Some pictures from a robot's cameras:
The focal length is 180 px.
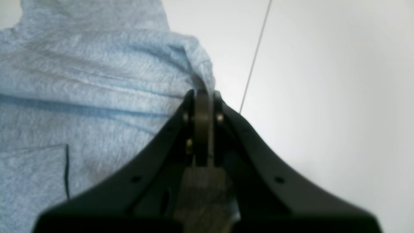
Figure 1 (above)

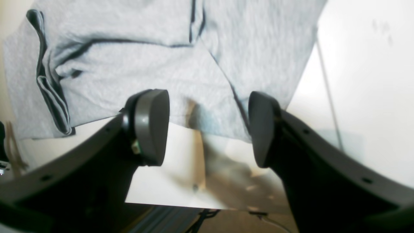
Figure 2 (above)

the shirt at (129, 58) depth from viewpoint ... 0.20 m
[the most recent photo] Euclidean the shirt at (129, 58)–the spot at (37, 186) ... 0.17 m
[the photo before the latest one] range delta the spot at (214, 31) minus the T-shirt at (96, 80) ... 0.03 m
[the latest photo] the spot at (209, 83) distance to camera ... 0.16 m
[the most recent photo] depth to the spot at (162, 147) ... 0.10 m
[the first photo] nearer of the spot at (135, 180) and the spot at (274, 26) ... the spot at (135, 180)
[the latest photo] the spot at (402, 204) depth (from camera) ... 0.04 m
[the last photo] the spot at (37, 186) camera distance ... 0.05 m
